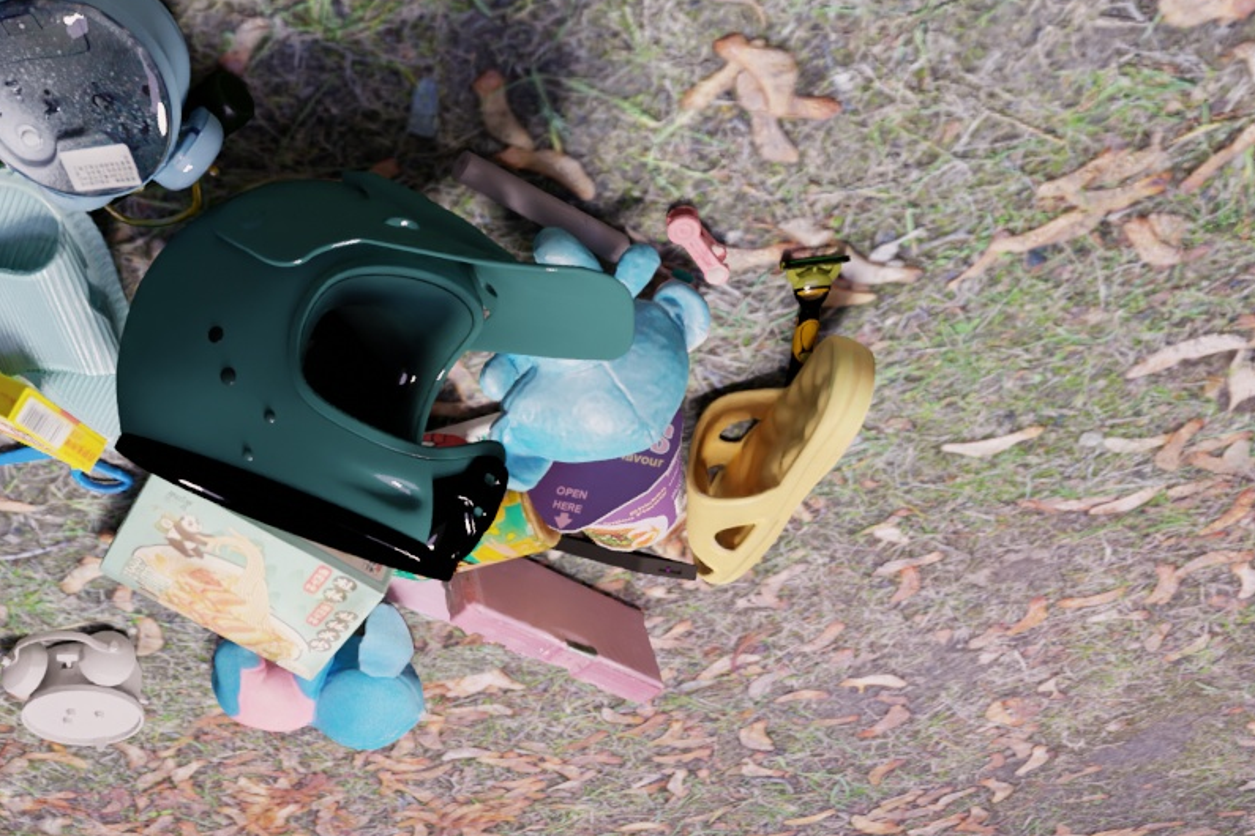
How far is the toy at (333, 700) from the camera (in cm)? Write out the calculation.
Edges: (211, 676), (418, 676)
Actual size parallel to the image plane: about 18.1 cm
Size in the image = 418 - 211 = 207 px
Focal length: about 1450 px
Depth = focal length * actual size / size in the image = 1450 * 18.1 / 207 = 126.8 cm
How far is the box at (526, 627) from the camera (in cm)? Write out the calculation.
Edges: (394, 579), (662, 691)
Actual size parallel to the image plane: about 24.6 cm
Size in the image = sqrt((662 - 394)^2 + (691 - 579)^2) = 290 px
Depth = focal length * actual size / size in the image = 1450 * 24.6 / 290 = 123.0 cm
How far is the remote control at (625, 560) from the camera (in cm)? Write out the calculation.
Edges: (557, 541), (697, 576)
Actual size parallel to the image plane: about 11.2 cm
Size in the image = sqrt((697 - 557)^2 + (576 - 541)^2) = 144 px
Depth = focal length * actual size / size in the image = 1450 * 11.2 / 144 = 112.8 cm
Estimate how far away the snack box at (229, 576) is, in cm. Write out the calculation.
Edges: (117, 530), (359, 627)
Actual size parallel to the image plane: about 20.0 cm
Size in the image = sqrt((359 - 117)^2 + (627 - 530)^2) = 261 px
Depth = focal length * actual size / size in the image = 1450 * 20.0 / 261 = 111.1 cm
